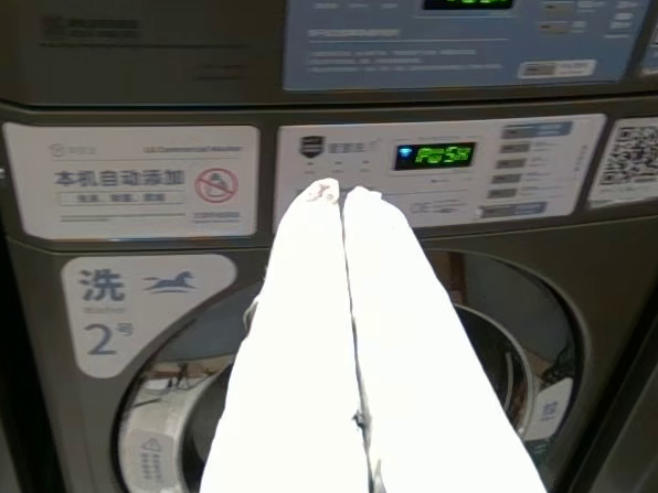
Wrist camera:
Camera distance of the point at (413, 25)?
0.527 metres
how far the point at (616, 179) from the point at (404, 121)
0.229 metres
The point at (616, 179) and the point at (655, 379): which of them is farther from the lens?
the point at (655, 379)
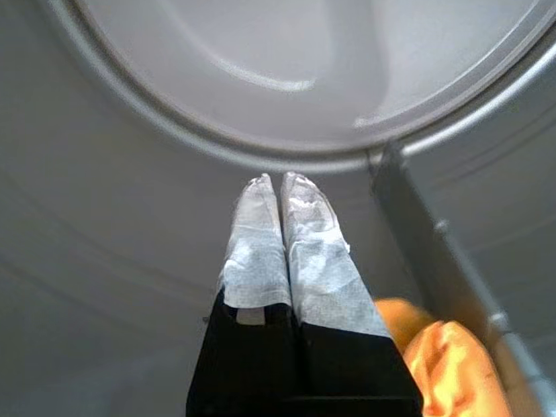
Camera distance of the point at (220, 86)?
0.583 metres
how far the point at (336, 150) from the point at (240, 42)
0.193 metres
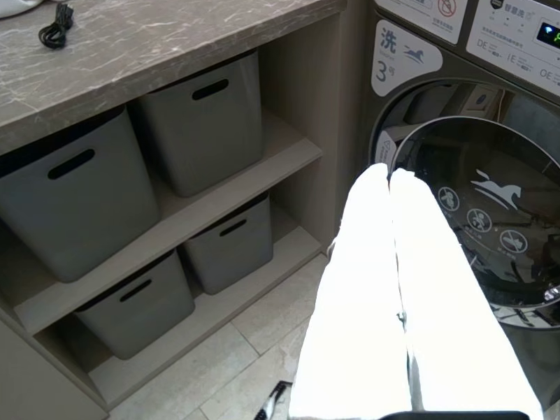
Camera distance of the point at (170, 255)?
1.116 metres
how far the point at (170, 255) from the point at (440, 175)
0.640 metres
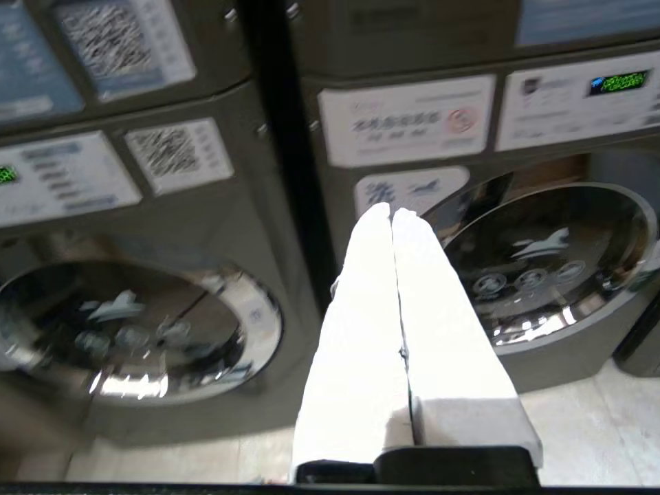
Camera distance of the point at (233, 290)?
0.755 metres
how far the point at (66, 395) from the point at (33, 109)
0.692 metres
